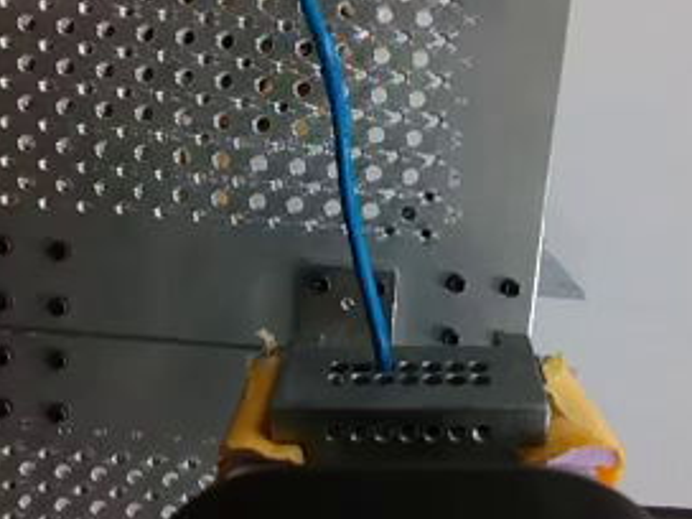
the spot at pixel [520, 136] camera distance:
39.7 centimeters.
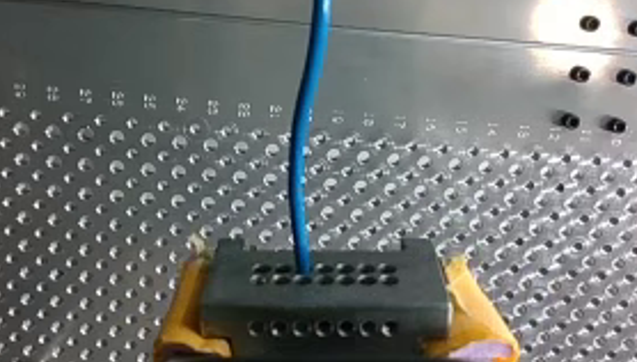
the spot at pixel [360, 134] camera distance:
44.3 centimeters.
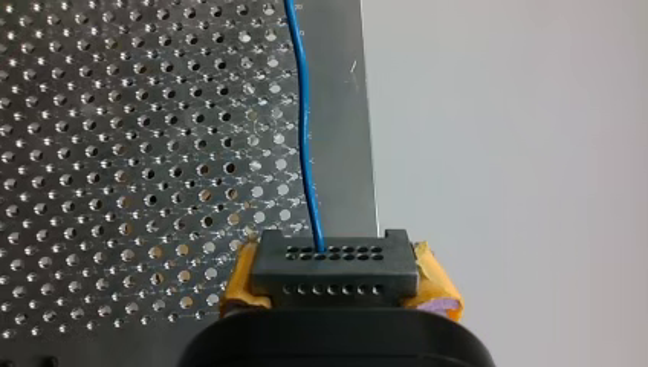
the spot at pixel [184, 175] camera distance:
35.2 centimeters.
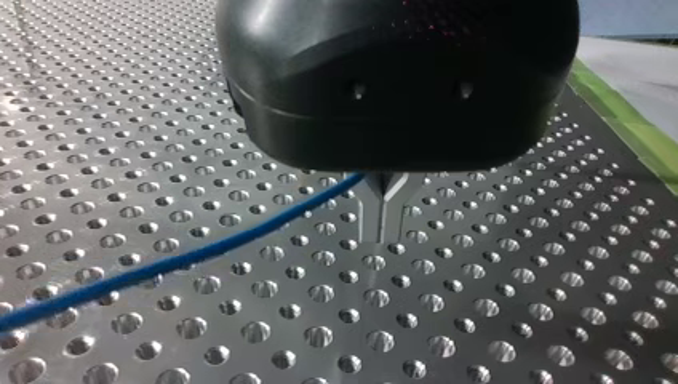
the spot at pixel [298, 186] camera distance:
23.3 centimeters.
